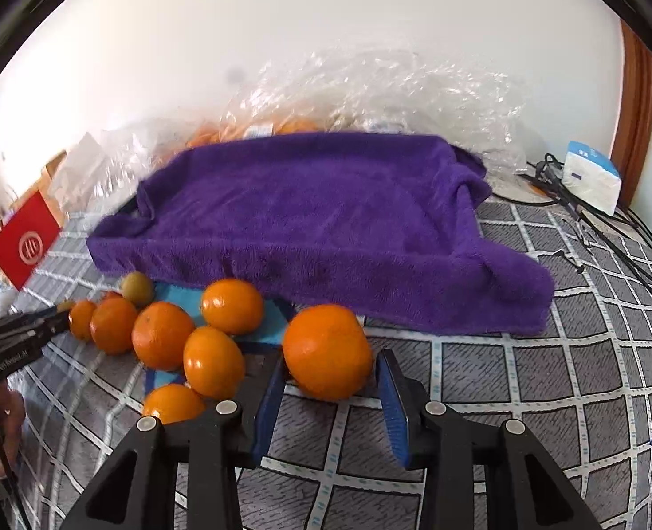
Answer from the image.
**Question:** I need to know if the purple towel @ [305, 216] is closer than 100 millimeters to the camera. Reply YES or NO.
**Answer:** NO.

**Question:** Determine whether the glossy orange @ [327, 351] is located at a distance greater than 70 millimeters from the camera. Reply YES or NO.
**Answer:** YES.

**Question:** How much distance separates the camera from the point at [473, 228]?
**Answer:** ~141 millimeters.

**Question:** Give an estimate of the distance between the point at [371, 198] and the purple towel @ [305, 216].
**Answer:** ~58 millimeters.

**Question:** Looking at this photo, what's the depth of the point at [371, 198]?
**Answer:** ~224 millimeters.

**Question:** How far away from the viewer does the point at [457, 257] sit?
**Answer:** ~123 millimeters.

**Question:** Looking at this photo, is the point at [263, 62] or the point at [430, 176] farther from where the picture was taken?
**Answer:** The point at [263, 62].

**Question:** The point at [542, 146] is how far from the camera?
**Answer:** ~324 millimeters.

